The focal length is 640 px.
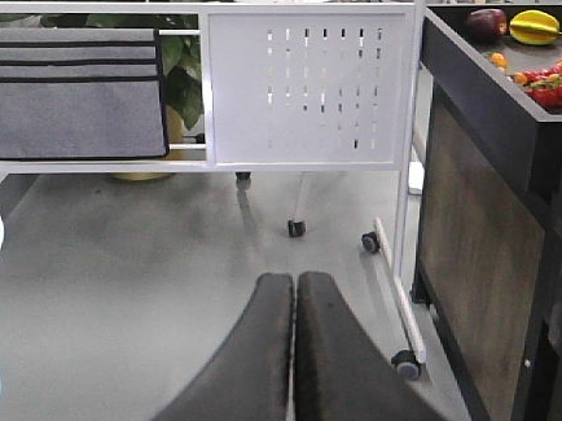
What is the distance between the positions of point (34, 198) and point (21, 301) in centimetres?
61.7

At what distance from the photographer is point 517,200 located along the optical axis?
1004 mm

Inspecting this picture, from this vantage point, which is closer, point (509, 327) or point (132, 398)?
point (509, 327)

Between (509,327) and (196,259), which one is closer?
(509,327)

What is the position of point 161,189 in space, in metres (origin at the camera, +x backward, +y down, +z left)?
(-2.326, -0.075, 0.434)

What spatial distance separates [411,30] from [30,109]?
2.784 ft

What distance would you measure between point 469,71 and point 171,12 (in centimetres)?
62.5

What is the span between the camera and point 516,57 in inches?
50.24

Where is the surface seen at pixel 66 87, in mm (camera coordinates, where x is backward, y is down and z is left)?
(-1394, -268, 467)

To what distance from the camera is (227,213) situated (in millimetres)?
2175

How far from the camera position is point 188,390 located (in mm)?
80

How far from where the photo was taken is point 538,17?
1.37m

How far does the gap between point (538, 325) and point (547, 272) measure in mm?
92

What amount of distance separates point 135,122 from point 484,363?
87.9 cm

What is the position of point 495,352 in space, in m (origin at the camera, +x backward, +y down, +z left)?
(-1.139, 0.247, -0.373)

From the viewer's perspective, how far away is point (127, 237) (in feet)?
6.67

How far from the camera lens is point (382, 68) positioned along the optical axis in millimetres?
1396

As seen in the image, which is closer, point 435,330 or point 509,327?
point 509,327

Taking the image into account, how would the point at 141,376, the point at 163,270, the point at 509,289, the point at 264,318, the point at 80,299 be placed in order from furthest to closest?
the point at 163,270 → the point at 80,299 → the point at 141,376 → the point at 509,289 → the point at 264,318

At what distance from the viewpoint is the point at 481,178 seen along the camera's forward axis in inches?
45.64

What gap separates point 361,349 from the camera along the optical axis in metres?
0.09

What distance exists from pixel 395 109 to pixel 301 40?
0.884 feet

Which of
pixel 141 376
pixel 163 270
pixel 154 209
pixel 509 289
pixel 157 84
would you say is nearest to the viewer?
pixel 509 289
